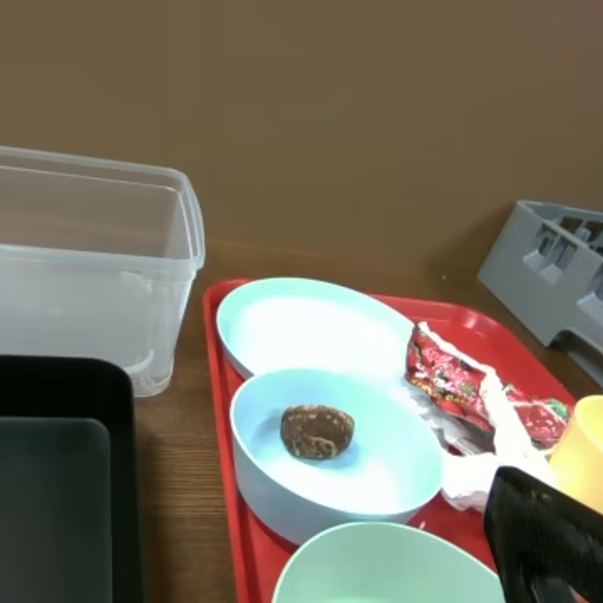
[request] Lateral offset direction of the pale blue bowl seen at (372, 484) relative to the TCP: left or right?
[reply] right
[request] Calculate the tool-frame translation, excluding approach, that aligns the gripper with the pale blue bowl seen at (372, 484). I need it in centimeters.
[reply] 8.8 right, then 17.0 down
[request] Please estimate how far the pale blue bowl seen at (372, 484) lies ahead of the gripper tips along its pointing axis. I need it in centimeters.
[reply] 17.4
